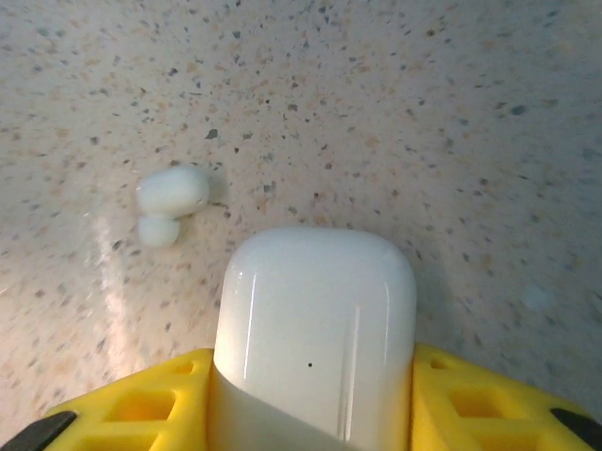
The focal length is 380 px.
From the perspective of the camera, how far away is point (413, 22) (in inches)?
5.38

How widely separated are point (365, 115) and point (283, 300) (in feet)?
0.254

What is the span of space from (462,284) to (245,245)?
7.2 centimetres

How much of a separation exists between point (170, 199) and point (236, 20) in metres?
0.072

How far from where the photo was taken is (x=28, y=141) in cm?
12.9

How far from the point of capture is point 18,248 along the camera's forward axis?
0.122 m

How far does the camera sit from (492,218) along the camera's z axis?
0.123 meters

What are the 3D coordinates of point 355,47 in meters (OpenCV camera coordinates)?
(0.019, -0.063, 0.135)

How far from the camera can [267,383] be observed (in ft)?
0.250

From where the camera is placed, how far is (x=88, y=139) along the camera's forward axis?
12.9 centimetres

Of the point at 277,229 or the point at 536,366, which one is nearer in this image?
the point at 277,229

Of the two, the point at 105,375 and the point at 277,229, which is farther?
the point at 105,375

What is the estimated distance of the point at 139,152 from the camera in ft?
0.419

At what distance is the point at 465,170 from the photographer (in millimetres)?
126

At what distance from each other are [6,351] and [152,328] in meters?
0.045

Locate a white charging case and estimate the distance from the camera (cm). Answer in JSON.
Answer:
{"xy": [317, 283], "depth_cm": 8.0}

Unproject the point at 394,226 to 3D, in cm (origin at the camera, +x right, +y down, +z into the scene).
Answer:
(3.0, 0.0, 12.2)
